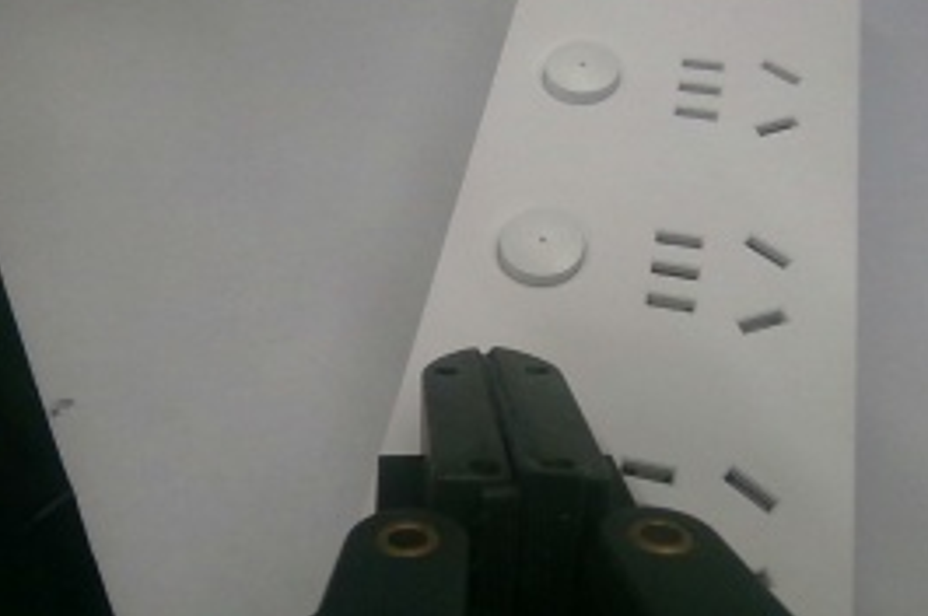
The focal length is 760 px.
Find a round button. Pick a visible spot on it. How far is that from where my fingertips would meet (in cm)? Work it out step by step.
Where the fingertips would meet: at (461, 411), depth: about 11.2 cm
Round button: at (537, 243), depth: about 12.8 cm
Forward = object depth - fingertip depth = 12.8 - 11.2 = 1.6 cm
Right of the fingertips: about 1.4 cm
Down from the fingertips: about -2.7 cm
Total distance = sqrt(forward^2 + right^2 + down^2) = sqrt(1.6^2 + 1.4^2 + (-2.7)^2) = 3.4 cm
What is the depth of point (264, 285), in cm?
16.9
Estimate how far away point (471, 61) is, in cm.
19.8
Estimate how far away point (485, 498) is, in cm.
7.2
